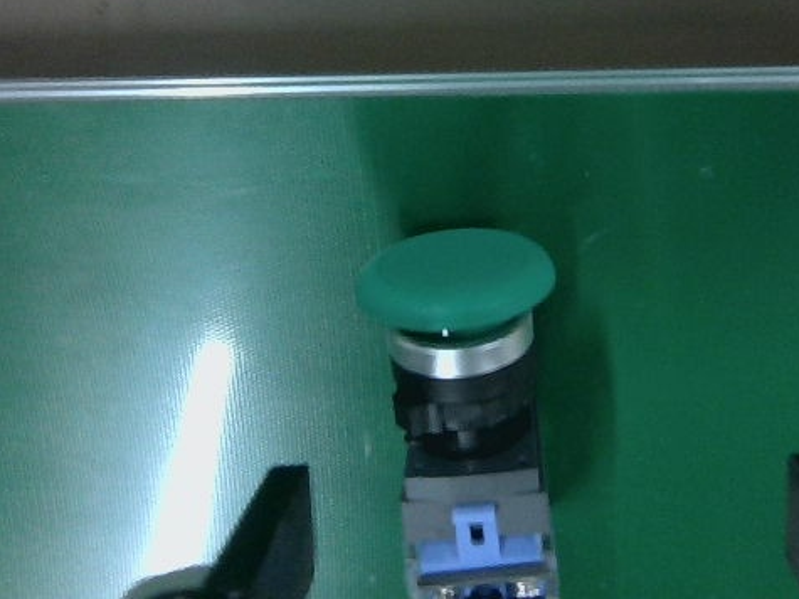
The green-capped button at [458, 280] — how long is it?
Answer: I'd say 0.039 meters.
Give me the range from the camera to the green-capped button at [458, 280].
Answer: Around 0.153 meters.
